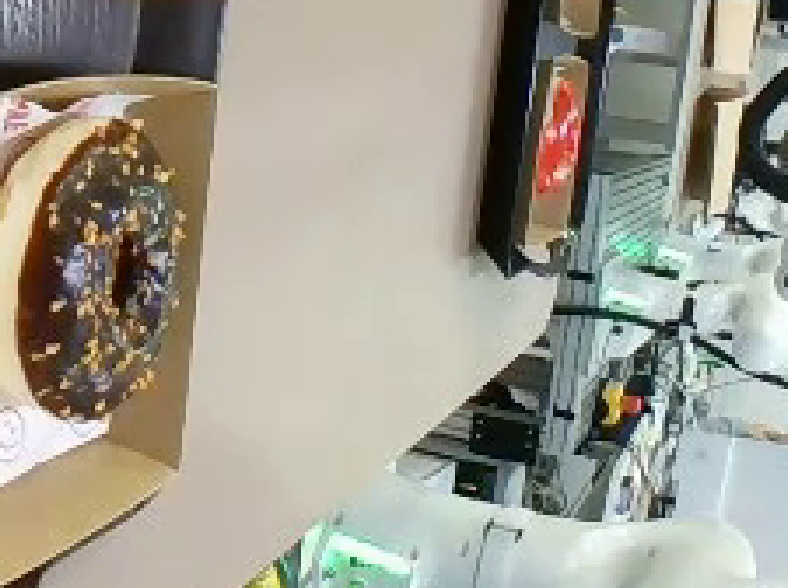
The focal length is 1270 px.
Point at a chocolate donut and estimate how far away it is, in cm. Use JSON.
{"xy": [85, 222], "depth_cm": 36.3}
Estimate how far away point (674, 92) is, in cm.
253.3
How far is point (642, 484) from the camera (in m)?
2.90
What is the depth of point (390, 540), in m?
1.12
